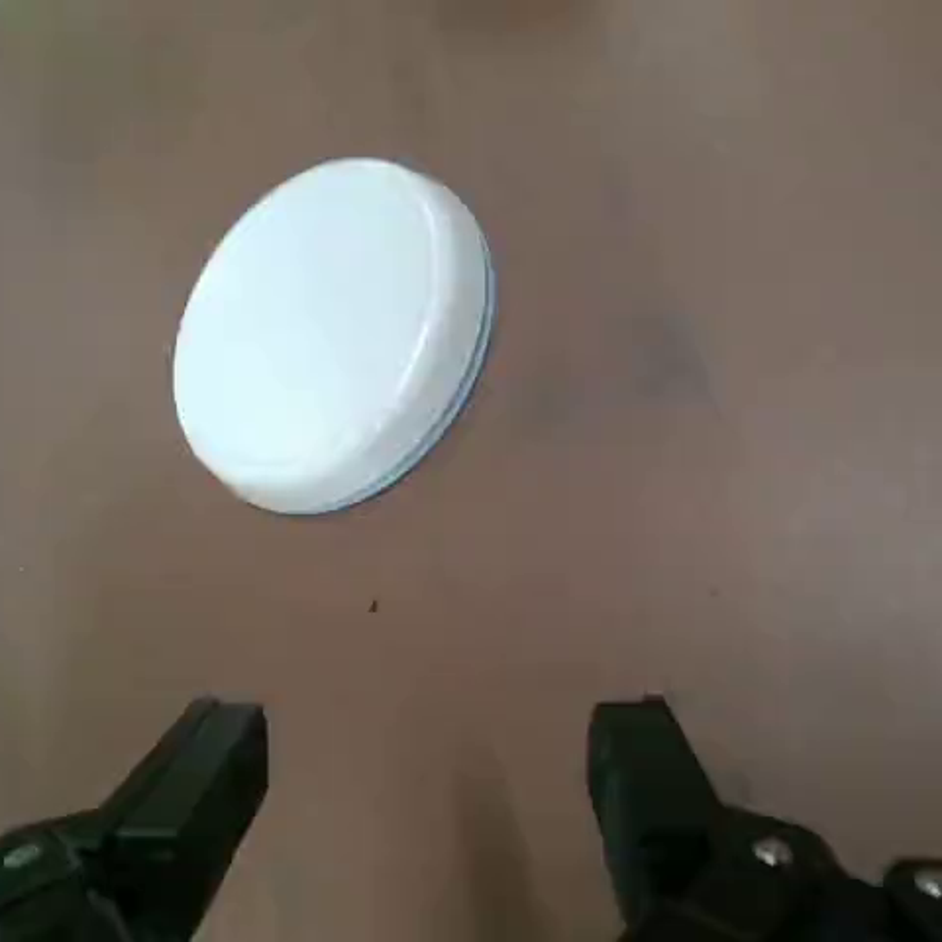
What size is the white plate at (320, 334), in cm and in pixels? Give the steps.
True size: about 16.8 cm
Opposite edges: (250, 503), (415, 173)
Size in pixels = sqrt((415 - 250)^2 + (503 - 173)^2) = 369 px
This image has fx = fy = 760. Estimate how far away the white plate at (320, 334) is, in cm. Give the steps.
Depth = focal length * true size / size in pixels = 760 * 16.8 / 369 = 34.6 cm
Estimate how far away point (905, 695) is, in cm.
23.1
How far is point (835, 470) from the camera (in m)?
0.257
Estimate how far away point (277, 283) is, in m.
0.362
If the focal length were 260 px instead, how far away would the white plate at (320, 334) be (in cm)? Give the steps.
Depth = focal length * true size / size in pixels = 260 * 16.8 / 369 = 11.8 cm
